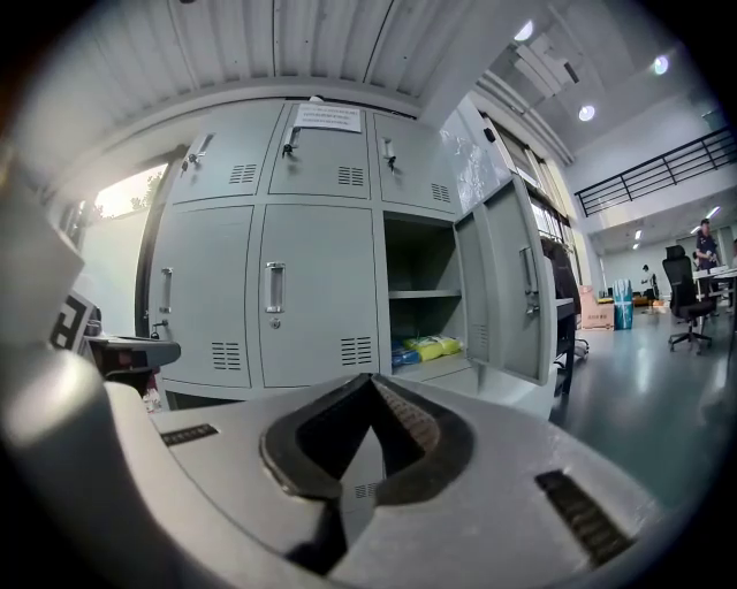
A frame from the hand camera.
From where the camera sits, does point <485, 369> lie nearer than point <309, 159>? (yes/no)
no

From where the camera sits, does point <378, 184> lie nearer than point <312, 301>? (yes/no)
no

From where the camera sits, does point <525, 269> lie nearer than point <501, 292>? (yes/no)
yes

what is distance of point <364, 293> to the camera
Report lengths in cm.
approx. 39.5 cm

How far is point <364, 293> located from point <312, 301>? Report lengths in cm.
approx. 11.7 cm

